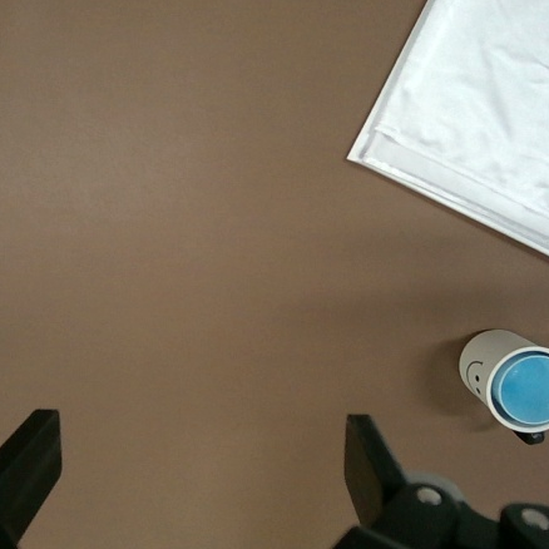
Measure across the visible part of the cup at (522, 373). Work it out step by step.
True size ~ 8.8 cm
Endpoints: (488, 408), (548, 348)
Size in pixels = sqrt((548 - 488)**2 + (408 - 348)**2) = 85 px
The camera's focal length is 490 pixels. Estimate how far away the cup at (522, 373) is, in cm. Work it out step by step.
Depth = focal length * true size / size in pixels = 490 * 8.8 / 85 = 50.7 cm
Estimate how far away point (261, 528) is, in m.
0.632
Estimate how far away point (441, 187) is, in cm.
57.0
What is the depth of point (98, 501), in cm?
63.8
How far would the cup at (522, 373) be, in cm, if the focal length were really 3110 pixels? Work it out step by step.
Depth = focal length * true size / size in pixels = 3110 * 8.8 / 85 = 322.0 cm
